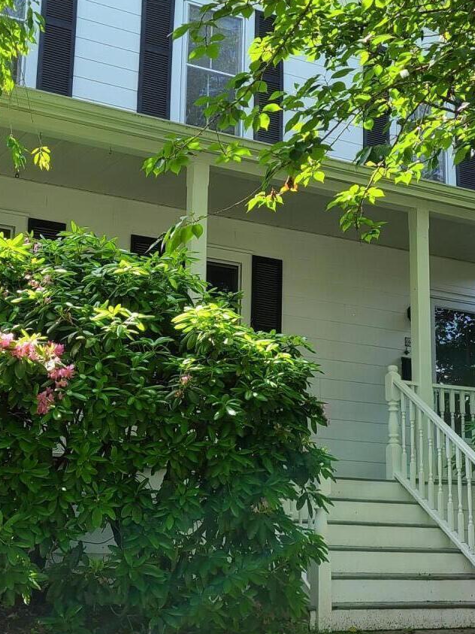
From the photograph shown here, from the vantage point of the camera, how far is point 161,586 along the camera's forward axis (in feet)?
19.1

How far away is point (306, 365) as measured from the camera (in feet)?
21.2

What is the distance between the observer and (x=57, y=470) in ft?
19.8

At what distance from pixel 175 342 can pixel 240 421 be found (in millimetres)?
684

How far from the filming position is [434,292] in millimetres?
12162

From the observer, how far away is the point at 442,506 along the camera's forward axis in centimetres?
881

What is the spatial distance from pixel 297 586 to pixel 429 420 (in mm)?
3384

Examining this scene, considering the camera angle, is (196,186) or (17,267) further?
(196,186)

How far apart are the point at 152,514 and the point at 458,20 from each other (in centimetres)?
328

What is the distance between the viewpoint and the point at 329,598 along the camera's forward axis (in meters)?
7.21

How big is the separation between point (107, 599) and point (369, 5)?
3630 millimetres

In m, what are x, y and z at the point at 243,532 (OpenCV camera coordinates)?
(0.04, 1.29, 6.15)

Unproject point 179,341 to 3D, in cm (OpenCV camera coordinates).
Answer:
(-36, 15, 642)

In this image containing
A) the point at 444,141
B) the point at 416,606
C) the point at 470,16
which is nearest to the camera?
the point at 470,16

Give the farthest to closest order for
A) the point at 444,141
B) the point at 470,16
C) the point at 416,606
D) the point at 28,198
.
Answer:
1. the point at 28,198
2. the point at 416,606
3. the point at 444,141
4. the point at 470,16

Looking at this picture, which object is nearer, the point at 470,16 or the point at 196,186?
the point at 470,16

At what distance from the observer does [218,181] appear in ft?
32.2

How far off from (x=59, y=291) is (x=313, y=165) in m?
1.87

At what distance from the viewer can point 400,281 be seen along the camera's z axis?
11.9 m

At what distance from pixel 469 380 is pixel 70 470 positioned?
766cm

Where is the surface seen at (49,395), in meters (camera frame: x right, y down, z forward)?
(-1.05, 0.44, 5.79)

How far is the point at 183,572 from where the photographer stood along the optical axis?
597cm
